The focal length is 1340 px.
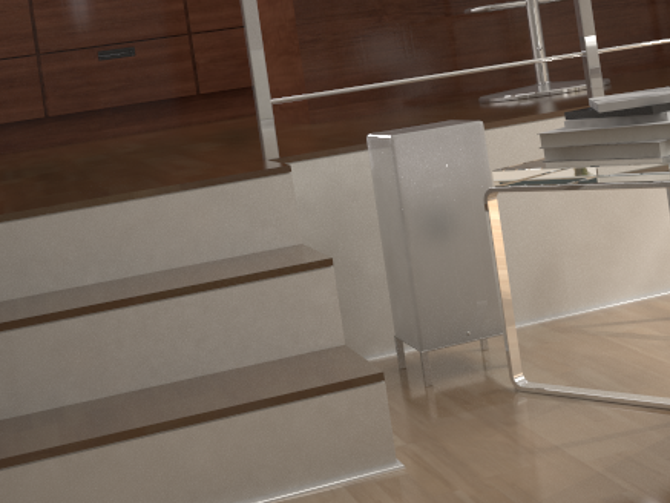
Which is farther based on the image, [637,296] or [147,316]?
[637,296]

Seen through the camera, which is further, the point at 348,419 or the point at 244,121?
the point at 244,121

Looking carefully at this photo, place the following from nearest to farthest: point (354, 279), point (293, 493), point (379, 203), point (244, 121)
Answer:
1. point (293, 493)
2. point (379, 203)
3. point (354, 279)
4. point (244, 121)

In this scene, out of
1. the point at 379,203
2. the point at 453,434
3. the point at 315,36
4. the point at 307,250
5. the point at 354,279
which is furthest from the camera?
the point at 315,36

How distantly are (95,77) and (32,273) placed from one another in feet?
10.7

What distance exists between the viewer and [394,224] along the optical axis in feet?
8.58

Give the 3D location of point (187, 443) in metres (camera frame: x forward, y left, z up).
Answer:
(2.07, 0.21, -0.27)

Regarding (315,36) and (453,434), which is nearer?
(453,434)

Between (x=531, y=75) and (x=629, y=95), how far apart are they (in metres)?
1.97

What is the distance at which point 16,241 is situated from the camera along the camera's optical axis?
2468mm

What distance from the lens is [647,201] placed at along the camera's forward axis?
3.02 meters

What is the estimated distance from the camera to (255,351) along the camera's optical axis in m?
2.33

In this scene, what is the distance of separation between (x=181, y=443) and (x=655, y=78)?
2116 mm

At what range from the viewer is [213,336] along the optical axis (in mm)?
2312

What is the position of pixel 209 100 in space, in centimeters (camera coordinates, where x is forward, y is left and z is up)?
(576, 53, 64)

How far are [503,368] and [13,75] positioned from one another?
3.46 metres

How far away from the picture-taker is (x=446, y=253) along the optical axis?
259 cm

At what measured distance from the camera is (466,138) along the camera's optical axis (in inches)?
101

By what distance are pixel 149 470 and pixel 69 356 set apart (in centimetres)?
30

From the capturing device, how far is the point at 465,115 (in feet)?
10.9

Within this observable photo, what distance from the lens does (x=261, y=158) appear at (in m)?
2.88

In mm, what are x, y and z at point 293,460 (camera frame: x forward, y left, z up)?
(2106, 58, -308)

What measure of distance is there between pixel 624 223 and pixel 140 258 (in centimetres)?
112
